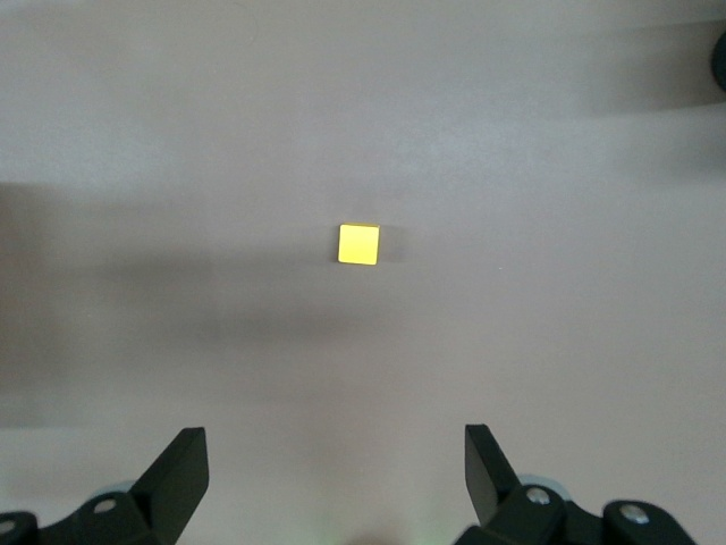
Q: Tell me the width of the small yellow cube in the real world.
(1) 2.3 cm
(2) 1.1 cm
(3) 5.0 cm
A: 3
